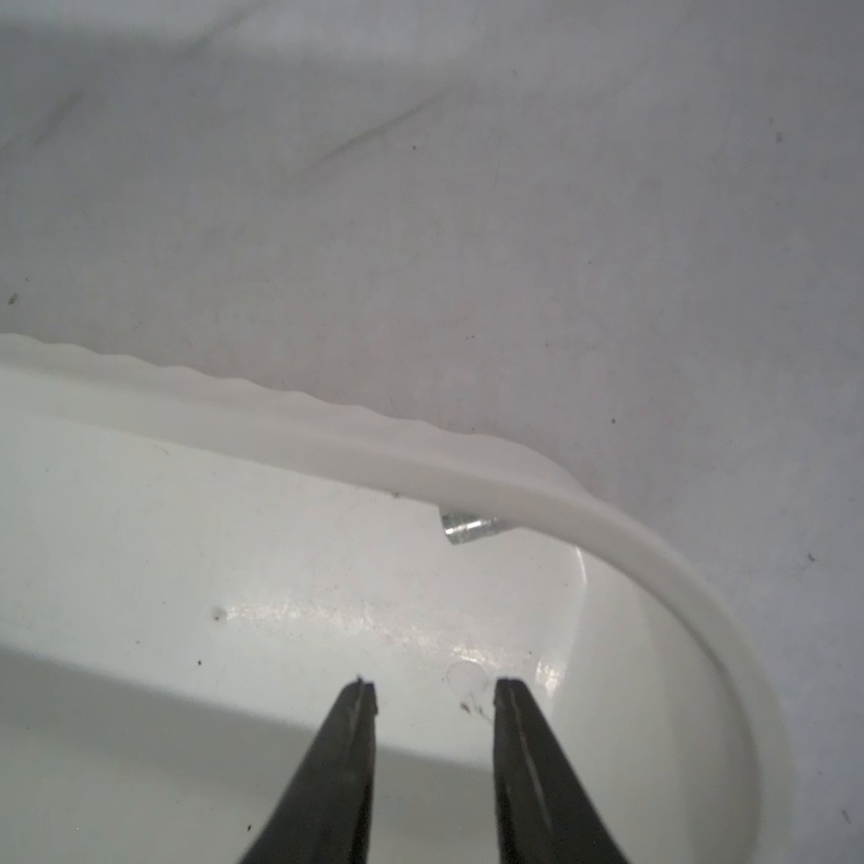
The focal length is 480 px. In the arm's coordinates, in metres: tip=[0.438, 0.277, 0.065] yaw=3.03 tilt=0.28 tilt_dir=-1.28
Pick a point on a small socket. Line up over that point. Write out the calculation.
Small socket: pixel (468, 530)
Spot straight below the gripper: (456, 593)
Gap right in the image ≈ 0.003 m
Gap up in the image ≈ 0.018 m
Image right, in the arm's axes = (cos(yaw), sin(yaw)) = (cos(3.03), sin(3.03)) = (-0.994, 0.111)
Image up, in the arm's axes = (-sin(yaw), cos(yaw)) = (-0.111, -0.994)
Move = gap right · image right + gap up · image up = 0.003 · (-0.994, 0.111) + 0.018 · (-0.111, -0.994) = (-0.005, -0.018) m
New position = tip + move = (0.438, 0.277) + (-0.005, -0.018) = (0.433, 0.259) m
Distance to move = √((-0.005)² + (-0.018)²) = 0.019 m
Lined up already (within 0.02 m)? 0.019 < 0.02, so yes
